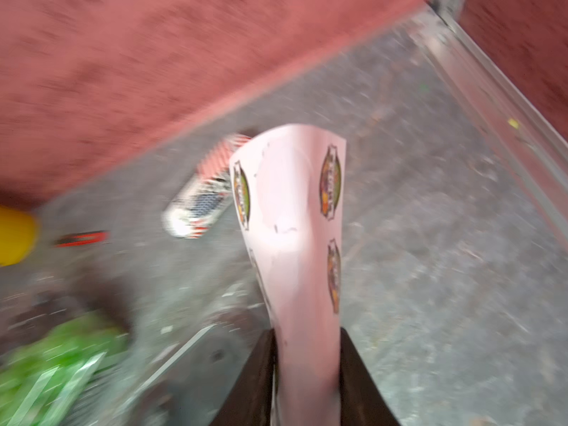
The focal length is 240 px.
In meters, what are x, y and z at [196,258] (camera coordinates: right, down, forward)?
(-0.120, 0.059, 0.343)

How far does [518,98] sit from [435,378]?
333 mm

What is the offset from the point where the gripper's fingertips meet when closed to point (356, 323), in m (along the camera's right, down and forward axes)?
(0.072, 0.062, 0.158)

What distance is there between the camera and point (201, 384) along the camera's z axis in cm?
22.2

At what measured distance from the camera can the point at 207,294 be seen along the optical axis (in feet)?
1.054

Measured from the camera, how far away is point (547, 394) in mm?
191

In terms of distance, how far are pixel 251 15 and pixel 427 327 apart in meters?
0.413

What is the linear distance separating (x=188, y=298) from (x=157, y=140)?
0.275 meters

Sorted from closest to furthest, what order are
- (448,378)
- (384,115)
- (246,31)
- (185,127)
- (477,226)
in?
(448,378) < (477,226) < (384,115) < (246,31) < (185,127)

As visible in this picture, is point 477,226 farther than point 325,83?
No

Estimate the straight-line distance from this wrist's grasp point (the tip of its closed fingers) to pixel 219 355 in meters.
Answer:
0.167

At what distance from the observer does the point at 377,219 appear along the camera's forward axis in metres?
0.277

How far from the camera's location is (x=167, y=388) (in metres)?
0.228

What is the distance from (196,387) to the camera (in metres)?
0.222

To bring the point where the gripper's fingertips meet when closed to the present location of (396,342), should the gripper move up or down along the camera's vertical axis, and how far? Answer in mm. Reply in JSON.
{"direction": "down", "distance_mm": 73}

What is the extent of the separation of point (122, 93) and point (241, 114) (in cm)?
17.3

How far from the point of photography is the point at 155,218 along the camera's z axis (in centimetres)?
38.9

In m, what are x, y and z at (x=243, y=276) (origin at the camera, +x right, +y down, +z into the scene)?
(-0.051, 0.076, 0.312)

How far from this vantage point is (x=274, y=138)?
0.260ft

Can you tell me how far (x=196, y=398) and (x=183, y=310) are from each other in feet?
0.407

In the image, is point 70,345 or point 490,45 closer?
point 70,345

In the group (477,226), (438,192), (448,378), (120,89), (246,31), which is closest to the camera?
(448,378)

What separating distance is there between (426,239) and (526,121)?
0.619ft

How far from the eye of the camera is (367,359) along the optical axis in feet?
0.794

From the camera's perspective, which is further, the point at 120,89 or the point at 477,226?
the point at 120,89

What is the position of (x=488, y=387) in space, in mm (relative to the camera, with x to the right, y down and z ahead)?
(184, 146, 204)

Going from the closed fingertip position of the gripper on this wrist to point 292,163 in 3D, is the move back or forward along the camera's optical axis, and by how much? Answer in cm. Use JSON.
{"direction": "back", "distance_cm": 1.9}
